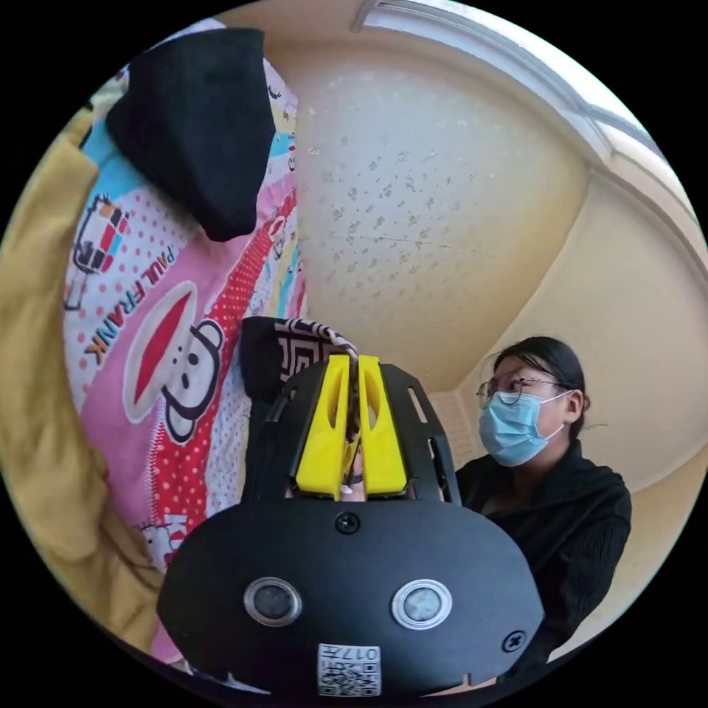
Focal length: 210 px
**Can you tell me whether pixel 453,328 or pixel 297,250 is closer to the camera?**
pixel 297,250

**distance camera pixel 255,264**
0.48 m

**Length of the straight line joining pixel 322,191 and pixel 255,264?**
0.82 m

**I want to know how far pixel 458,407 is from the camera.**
3.21 m

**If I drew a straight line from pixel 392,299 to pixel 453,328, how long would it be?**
0.88 m

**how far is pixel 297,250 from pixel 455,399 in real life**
3.27 m

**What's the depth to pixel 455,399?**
3.30 m

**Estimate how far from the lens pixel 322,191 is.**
0.92 m

